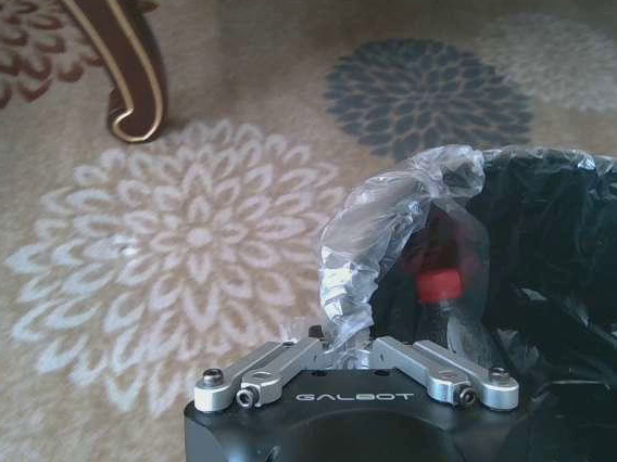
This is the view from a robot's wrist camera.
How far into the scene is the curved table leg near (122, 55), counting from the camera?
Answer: 54.7 cm
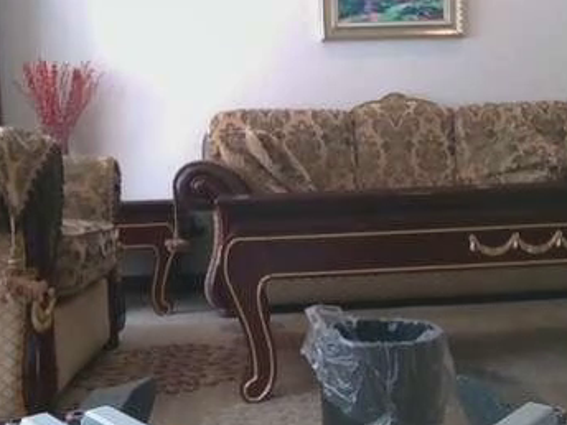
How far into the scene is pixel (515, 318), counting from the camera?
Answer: 247.1 cm
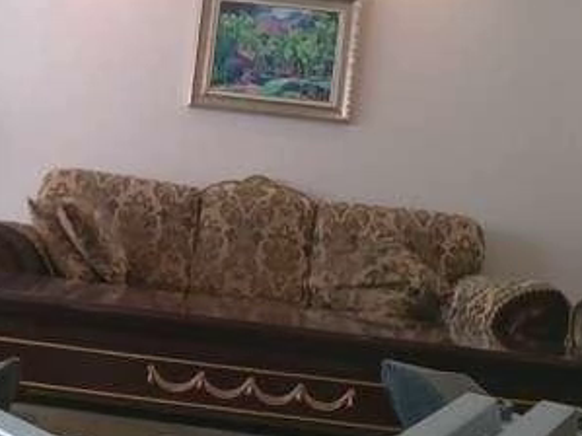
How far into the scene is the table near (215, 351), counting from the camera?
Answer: 168.9 cm
